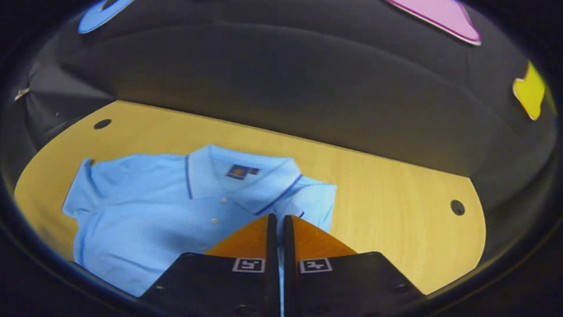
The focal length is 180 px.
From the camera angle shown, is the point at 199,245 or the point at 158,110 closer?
the point at 199,245

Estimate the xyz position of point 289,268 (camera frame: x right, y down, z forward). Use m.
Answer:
(0.004, 0.062, 0.070)

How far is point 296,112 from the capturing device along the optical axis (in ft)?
0.968

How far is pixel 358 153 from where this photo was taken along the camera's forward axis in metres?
0.347

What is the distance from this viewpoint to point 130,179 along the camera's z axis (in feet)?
0.655

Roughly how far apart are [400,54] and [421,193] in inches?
12.59

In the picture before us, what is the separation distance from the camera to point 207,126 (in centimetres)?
34.5

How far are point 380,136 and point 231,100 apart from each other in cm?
28.7

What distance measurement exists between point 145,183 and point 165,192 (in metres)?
0.042

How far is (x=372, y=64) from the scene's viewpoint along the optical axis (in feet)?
0.569

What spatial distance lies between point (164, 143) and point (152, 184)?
0.118 m

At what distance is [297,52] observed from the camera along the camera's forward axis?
0.616ft

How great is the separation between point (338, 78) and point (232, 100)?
19.2 centimetres

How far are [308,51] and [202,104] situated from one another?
0.248 meters

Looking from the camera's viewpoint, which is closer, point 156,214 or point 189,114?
point 156,214

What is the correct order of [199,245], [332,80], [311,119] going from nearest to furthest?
[199,245], [332,80], [311,119]

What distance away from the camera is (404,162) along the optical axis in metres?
0.340

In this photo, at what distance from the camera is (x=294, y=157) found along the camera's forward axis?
0.317m

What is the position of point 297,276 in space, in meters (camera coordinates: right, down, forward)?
(0.007, 0.059, 0.059)

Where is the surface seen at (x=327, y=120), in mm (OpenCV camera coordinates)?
(79, -74, 295)

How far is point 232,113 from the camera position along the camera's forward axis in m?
0.335

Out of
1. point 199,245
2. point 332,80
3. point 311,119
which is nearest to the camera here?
point 199,245

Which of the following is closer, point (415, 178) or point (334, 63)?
point (334, 63)
